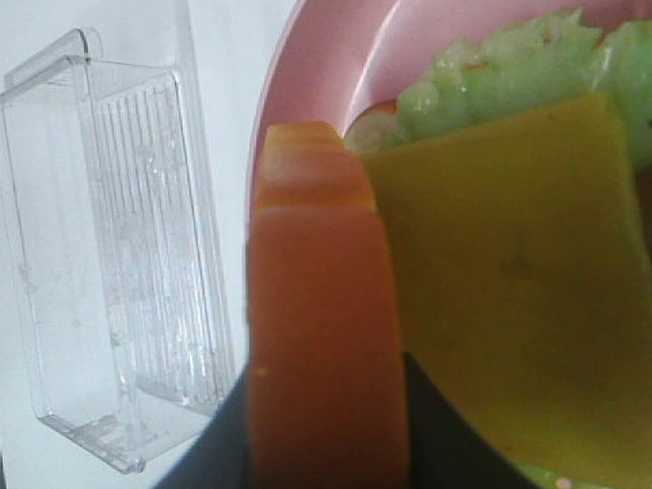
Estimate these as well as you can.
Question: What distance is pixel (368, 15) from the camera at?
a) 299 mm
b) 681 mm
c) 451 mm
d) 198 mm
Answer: d

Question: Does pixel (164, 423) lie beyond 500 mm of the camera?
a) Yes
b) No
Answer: b

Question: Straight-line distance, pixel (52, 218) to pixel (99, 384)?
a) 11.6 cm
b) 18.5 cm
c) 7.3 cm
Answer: a

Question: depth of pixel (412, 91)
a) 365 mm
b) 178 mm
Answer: b

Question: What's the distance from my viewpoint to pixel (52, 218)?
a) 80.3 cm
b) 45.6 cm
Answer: b

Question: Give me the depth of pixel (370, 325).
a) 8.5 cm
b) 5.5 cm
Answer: a

